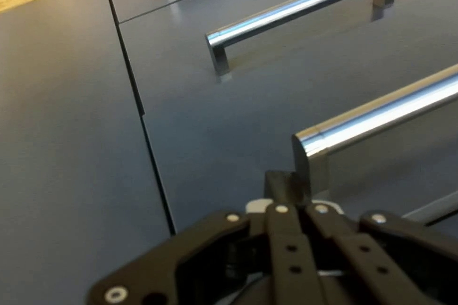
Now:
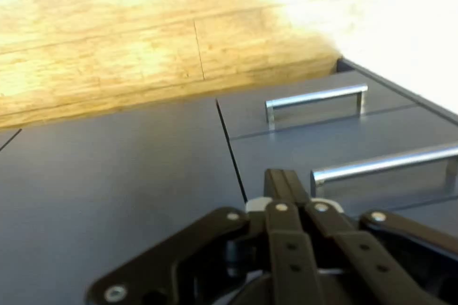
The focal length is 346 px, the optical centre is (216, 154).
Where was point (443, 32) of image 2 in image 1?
out of view
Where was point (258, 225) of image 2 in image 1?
on the gripper
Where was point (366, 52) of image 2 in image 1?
out of view
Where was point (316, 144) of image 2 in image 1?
[222, 6]
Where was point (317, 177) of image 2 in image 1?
[214, 42]
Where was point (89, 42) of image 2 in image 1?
out of view
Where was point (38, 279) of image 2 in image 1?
out of view
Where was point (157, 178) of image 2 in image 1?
[30, 89]
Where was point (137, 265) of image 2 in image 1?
on the gripper
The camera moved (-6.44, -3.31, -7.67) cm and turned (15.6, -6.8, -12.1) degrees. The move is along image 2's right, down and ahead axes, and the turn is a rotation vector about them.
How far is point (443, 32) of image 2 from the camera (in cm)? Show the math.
In image 1: out of view, so can't triangulate
Depth by eye ≈ 84.4 cm
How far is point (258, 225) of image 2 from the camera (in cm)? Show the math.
In image 1: it moves with the camera, so can't triangulate
Depth by eye ≈ 12.4 cm
